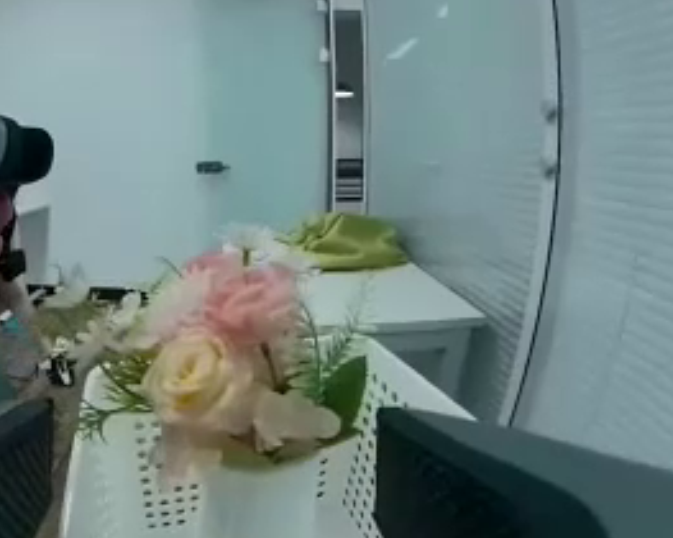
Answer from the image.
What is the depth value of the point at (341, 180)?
2.55 m
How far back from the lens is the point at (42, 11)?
1.84 m
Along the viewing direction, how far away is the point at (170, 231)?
2.46 m
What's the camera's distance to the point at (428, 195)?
1.15 m
